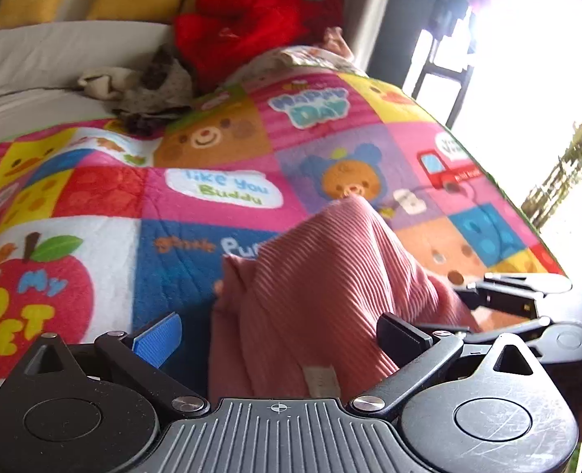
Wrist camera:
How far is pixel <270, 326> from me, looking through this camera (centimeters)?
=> 16.6
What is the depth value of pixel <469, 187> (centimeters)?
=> 42.1
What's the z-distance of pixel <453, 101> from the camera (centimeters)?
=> 242.4
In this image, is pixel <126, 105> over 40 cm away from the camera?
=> Yes.
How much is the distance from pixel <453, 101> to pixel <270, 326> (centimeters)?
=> 305.6
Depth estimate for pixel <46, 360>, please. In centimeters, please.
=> 7.0
